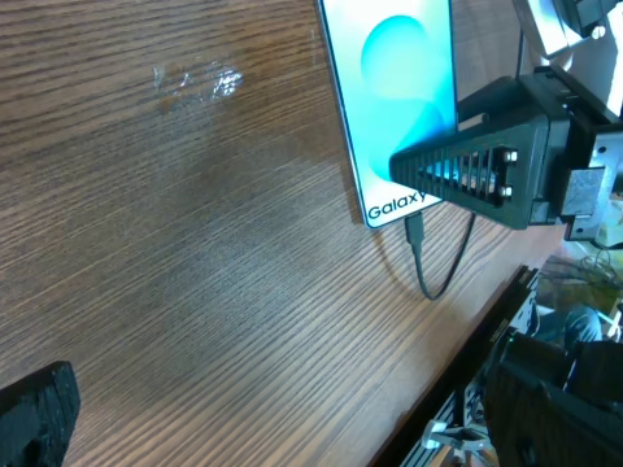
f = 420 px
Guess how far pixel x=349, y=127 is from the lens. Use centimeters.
roughly 23.8 centimeters

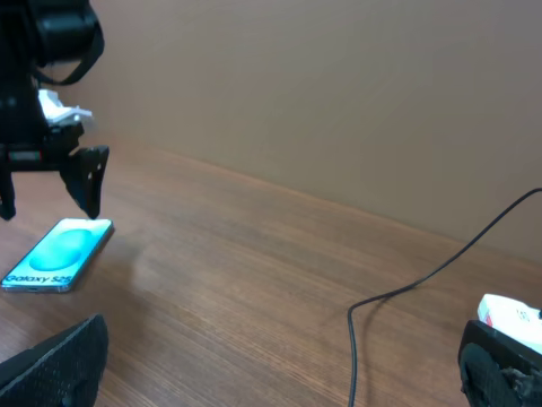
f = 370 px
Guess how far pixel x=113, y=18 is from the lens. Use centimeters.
roughly 78.2 centimeters

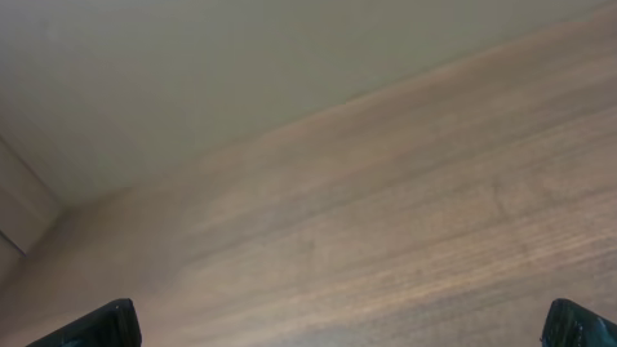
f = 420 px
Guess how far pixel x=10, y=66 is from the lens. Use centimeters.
roughly 59.5 centimeters

